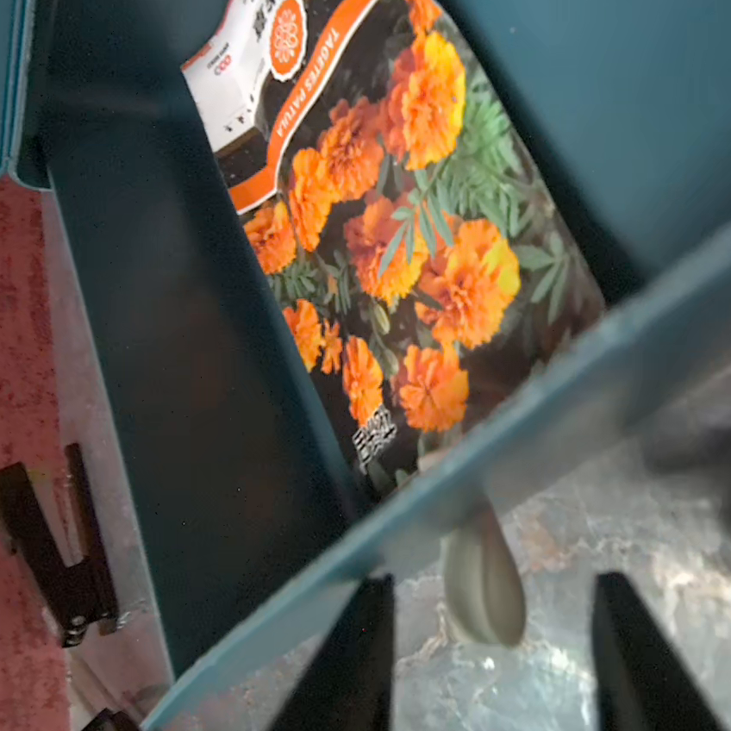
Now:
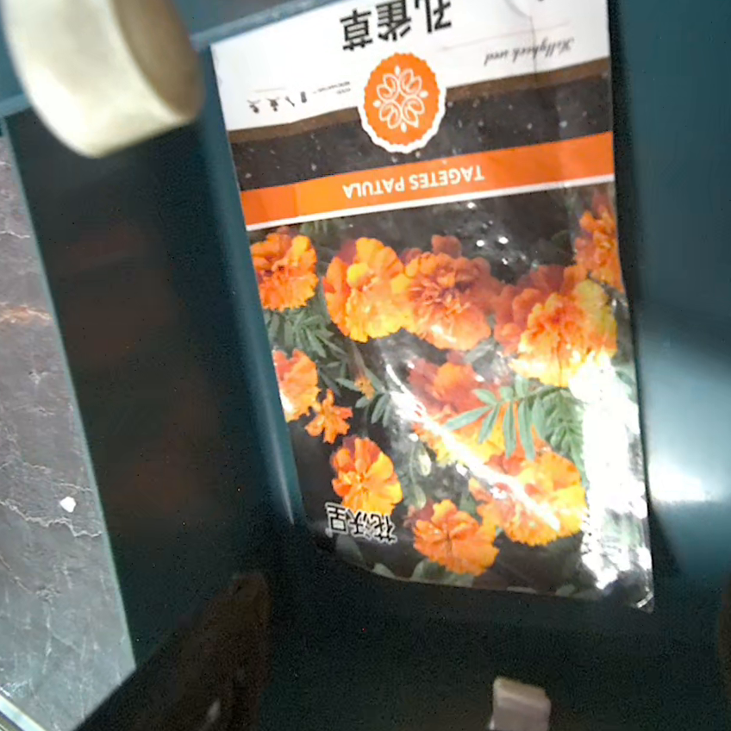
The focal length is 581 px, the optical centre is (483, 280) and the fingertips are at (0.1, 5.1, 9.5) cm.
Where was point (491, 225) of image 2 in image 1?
[357, 65]
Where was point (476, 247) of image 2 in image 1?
[355, 93]
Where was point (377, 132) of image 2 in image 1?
[281, 72]
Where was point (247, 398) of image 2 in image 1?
[289, 378]
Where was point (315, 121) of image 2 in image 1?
[259, 105]
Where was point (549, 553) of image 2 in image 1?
[506, 338]
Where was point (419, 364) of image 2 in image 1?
[350, 225]
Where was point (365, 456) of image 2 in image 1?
[354, 356]
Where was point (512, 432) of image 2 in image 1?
[429, 229]
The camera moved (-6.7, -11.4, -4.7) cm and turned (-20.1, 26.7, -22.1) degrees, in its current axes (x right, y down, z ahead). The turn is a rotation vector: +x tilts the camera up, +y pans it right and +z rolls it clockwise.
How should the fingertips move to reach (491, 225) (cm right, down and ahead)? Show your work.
Match in image 1: (357, 65)
Lens distortion: small
Without the rotation = (357, 65) rotated by (20.1, -26.7, 22.1) degrees = (137, -436)
Parallax in y = -436 - 225 = -661 px
Pixels from centre = -436 - 280 = -716 px
Depth = (focal length × move down - pixels from centre × move ahead) / parallax = (581 × (-11.4) - (-716) × (-4.7)) / (-661) = (-6623.4 - 3365.2) / (-661) = -9988.6 / (-661) = 15.1 cm
Right of the camera = (x - centre x) × depth / focal length = (491 - 483) × 15.1 / 581 = 0.2 cm
Down from the camera = (y - centre y) × depth / focal length = (225 - 280) × 15.1 / 581 = -1.4 cm
From the fingertips = (right, down, depth) - fingertips = (0.2, -1.4, 15.1) - (0.1, 5.1, 9.5) = (0.1, -6.5, 5.6) cm
Between the fingers? no
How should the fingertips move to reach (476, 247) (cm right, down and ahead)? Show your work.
Match in image 1: (355, 93)
Lens distortion: small
Without the rotation = (355, 93) rotated by (20.1, -26.7, 22.1) degrees = (121, -389)
Parallax in y = -389 - 247 = -636 px
Pixels from centre = -389 - 280 = -669 px
Depth = (focal length × move down - pixels from centre × move ahead) / parallax = (581 × (-11.4) - (-669) × (-4.7)) / (-636) = (-6623.4 - 3144.3) / (-636) = -9767.7 / (-636) = 15.4 cm
Right of the camera = (x - centre x) × depth / focal length = (476 - 483) × 15.4 / 581 = -0.2 cm
Down from the camera = (y - centre y) × depth / focal length = (247 - 280) × 15.4 / 581 = -0.9 cm
From the fingertips = (right, down, depth) - fingertips = (-0.2, -0.9, 15.4) - (0.1, 5.1, 9.5) = (-0.3, -6.0, 5.9) cm
Between the fingers? no
